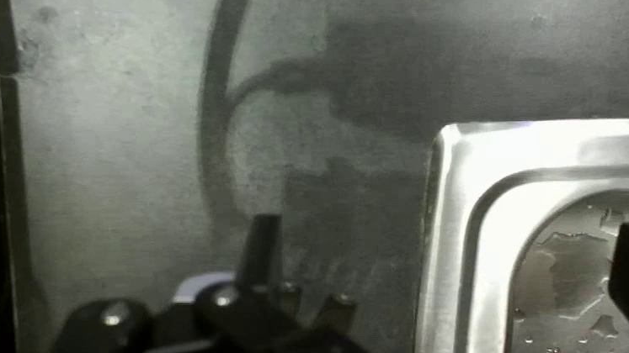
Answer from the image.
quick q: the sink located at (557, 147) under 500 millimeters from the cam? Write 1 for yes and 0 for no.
1

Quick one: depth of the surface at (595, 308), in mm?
422 millimeters

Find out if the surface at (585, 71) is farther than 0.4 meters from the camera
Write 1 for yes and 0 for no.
0

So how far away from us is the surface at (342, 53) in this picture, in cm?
26.2 centimeters

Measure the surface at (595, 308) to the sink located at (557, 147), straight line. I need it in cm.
20.6 centimeters

